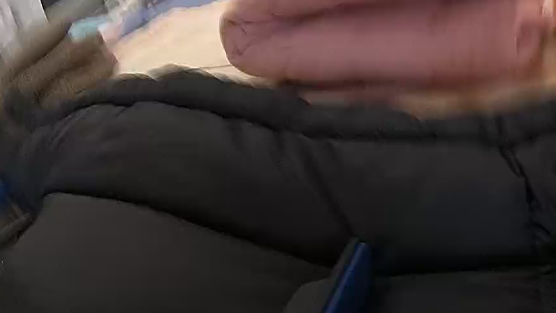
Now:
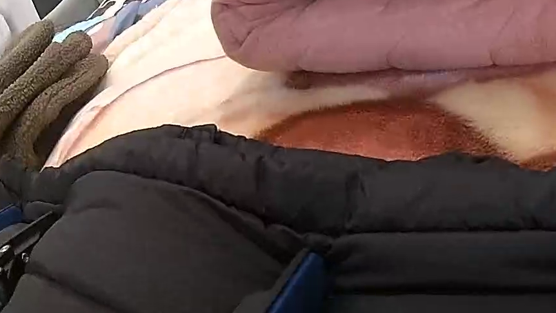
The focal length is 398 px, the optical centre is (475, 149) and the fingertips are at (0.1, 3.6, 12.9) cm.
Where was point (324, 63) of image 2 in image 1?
[306, 74]
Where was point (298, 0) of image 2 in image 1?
[288, 23]
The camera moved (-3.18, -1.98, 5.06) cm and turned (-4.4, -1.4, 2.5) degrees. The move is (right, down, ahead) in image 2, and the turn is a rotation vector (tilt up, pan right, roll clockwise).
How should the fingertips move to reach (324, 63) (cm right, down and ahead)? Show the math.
Match in image 1: (306, 74)
Lens distortion: too large to triangulate
Estimated depth ≈ 20.0 cm
Right of the camera ≈ -8.1 cm
Down from the camera ≈ -4.6 cm
Offset = (right, down, depth) - fingertips = (-8.1, -4.6, 20.0) - (0.1, 3.6, 12.9) = (-8.2, -8.2, 7.1) cm
Is that point where the fingertips would close? no
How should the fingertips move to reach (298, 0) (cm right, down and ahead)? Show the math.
Match in image 1: (288, 23)
Lens distortion: too large to triangulate
Estimated depth ≈ 19.3 cm
Right of the camera ≈ -9.7 cm
Down from the camera ≈ -8.2 cm
Offset = (right, down, depth) - fingertips = (-9.7, -8.2, 19.3) - (0.1, 3.6, 12.9) = (-9.8, -11.8, 6.4) cm
Is that point where the fingertips would close? no
